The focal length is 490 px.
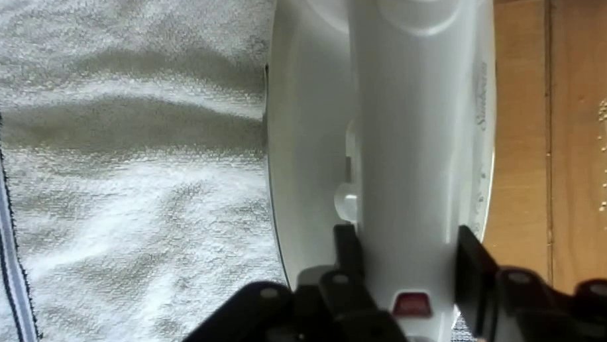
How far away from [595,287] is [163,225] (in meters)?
0.263

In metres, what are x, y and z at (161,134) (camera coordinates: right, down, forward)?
(-0.088, -0.022, 0.304)

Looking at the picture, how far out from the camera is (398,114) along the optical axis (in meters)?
0.137

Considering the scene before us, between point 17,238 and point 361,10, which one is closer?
point 361,10

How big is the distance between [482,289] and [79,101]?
269mm

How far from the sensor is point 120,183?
31.2cm

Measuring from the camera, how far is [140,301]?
0.333m

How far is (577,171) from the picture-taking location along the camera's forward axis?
301 millimetres

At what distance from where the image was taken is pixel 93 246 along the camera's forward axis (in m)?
0.328

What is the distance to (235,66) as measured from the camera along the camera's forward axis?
11.65 inches

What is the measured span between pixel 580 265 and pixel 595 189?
2.04 inches

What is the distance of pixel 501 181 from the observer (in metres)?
0.306

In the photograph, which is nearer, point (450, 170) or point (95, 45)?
point (450, 170)

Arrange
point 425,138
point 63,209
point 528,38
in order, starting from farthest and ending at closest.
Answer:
point 63,209 → point 528,38 → point 425,138

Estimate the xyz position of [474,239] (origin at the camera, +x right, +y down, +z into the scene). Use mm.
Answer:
(53, 22, 150)

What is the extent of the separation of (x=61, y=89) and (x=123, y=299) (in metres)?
0.143

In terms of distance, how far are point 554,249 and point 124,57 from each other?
298mm

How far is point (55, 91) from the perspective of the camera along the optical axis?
0.308m

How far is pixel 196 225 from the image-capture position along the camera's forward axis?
317mm

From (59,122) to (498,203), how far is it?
0.283 m

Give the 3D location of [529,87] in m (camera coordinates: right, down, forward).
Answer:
(0.137, -0.050, 0.293)

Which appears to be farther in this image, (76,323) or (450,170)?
(76,323)

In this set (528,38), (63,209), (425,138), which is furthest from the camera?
(63,209)
